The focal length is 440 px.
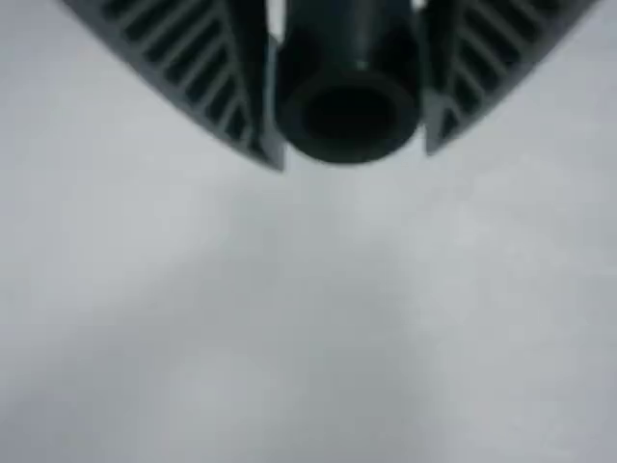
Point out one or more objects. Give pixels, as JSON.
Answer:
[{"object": "black sleeve", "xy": [349, 114]}]

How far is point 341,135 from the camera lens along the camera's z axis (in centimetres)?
9.3
